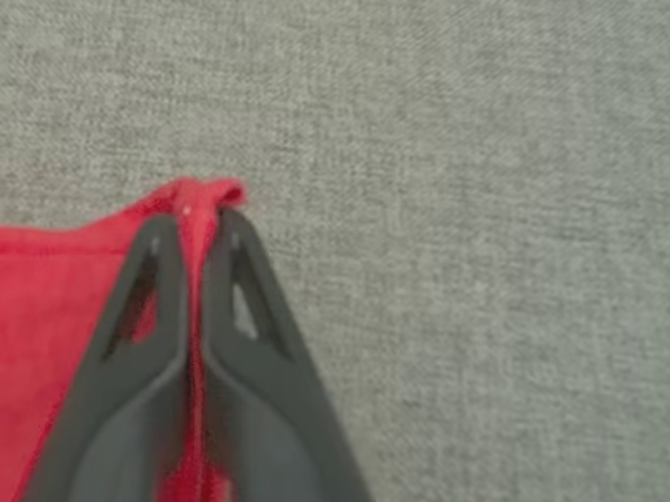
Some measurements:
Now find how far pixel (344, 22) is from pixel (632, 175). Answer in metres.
0.051 m
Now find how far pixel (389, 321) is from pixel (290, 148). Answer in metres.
0.030 m
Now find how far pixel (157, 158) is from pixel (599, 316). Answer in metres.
0.068 m
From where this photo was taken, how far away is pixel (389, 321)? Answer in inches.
4.8 in
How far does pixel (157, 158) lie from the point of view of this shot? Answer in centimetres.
12.2 cm
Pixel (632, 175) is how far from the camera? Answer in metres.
0.139 m
